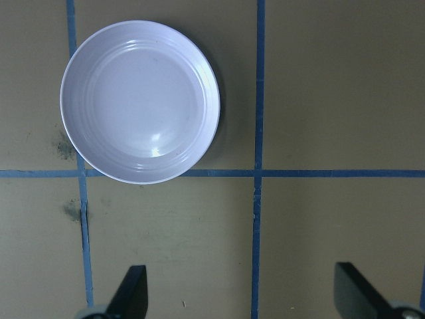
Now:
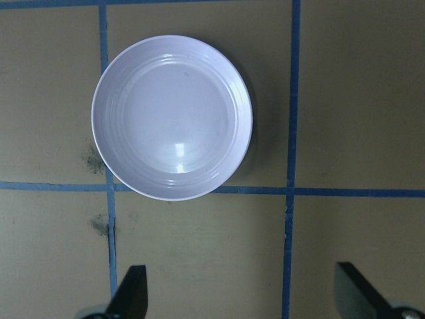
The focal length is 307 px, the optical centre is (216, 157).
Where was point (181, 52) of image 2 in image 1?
[149, 38]
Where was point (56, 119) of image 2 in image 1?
[25, 105]
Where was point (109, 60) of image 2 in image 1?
[77, 45]
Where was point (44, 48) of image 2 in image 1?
[10, 33]
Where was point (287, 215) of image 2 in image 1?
[255, 196]
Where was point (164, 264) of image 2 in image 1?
[137, 247]
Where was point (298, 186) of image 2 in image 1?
[265, 168]
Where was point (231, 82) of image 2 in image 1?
[199, 67]
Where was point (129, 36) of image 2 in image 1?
[97, 21]
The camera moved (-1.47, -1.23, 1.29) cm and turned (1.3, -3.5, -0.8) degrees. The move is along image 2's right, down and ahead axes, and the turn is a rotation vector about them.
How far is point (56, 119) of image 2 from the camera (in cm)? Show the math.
Same point in image 1: (25, 105)
Lens distortion: small
With the camera's turn undone = (25, 105) rotated by (-1.3, 3.5, 0.8) degrees = (51, 111)
Shift in y = 111 - 119 = -8 px, too small to triangulate
Depth ~ 41.4 cm
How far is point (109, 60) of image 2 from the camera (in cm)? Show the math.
Same point in image 1: (77, 45)
Lens distortion: small
With the camera's turn undone = (77, 45) rotated by (-1.3, 3.5, 0.8) degrees = (101, 54)
Shift in x = 101 - 109 = -8 px, too small to triangulate
Depth ~ 39.8 cm
